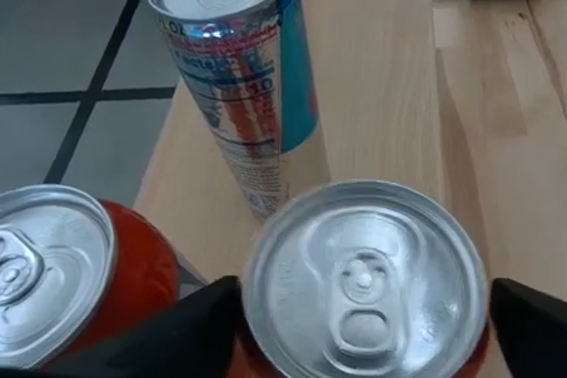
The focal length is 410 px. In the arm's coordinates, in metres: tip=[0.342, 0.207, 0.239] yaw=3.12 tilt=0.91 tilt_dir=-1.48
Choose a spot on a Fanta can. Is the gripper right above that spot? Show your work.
Fanta can: at (363, 312)
Where the gripper would land: (376, 300)
Offset right in the picture ≈ -0.003 m
Offset up in the picture ≈ -0.009 m
Picture right, in the arm's axes = (cos(yaw), sin(yaw)) = (cos(3.12), sin(3.12)) = (-1.000, 0.022)
Picture up, in the arm's axes = (-sin(yaw), cos(yaw)) = (-0.022, -1.000)
Move = offset right · picture right + offset up · picture up = -0.003 · (-1.000, 0.022) + (-0.009) · (-0.022, -1.000) = (0.003, 0.009) m
Goal = tip + move = (0.342, 0.207) + (0.003, 0.009) = (0.345, 0.216) m
Distance to move = √(0.003² + 0.009²) = 0.009 m
Lined up (within 0.02 m)? 0.009 < 0.02, so yes
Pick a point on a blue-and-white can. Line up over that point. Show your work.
Blue-and-white can: at (237, 75)
Where the gripper would land: (376, 300)
Offset right in the picture ≈ -0.045 m
Offset up in the picture ≈ 0.082 m
Picture right, in the arm's axes = (cos(yaw), sin(yaw)) = (cos(3.12), sin(3.12)) = (-1.000, 0.022)
Picture up, in the arm's axes = (-sin(yaw), cos(yaw)) = (-0.022, -1.000)
Move = offset right · picture right + offset up · picture up = -0.045 · (-1.000, 0.022) + 0.082 · (-0.022, -1.000) = (0.043, -0.083) m
Goal = tip + move = (0.342, 0.207) + (0.043, -0.083) = (0.385, 0.124) m
Distance to move = √(0.043² + (-0.083)²) = 0.093 m
Lined up already (within 0.02 m)? 0.093 ≥ 0.02, so no
